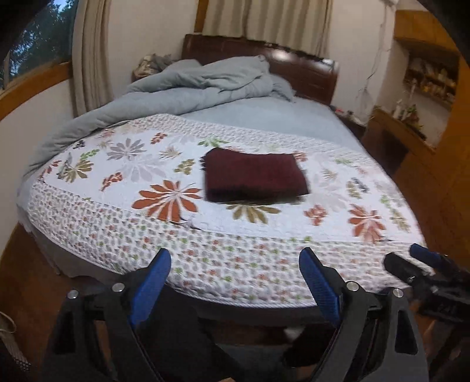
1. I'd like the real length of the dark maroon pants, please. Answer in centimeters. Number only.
30.1
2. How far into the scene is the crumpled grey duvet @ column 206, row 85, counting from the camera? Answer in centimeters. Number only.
101.8
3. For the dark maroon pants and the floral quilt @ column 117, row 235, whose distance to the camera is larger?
dark maroon pants
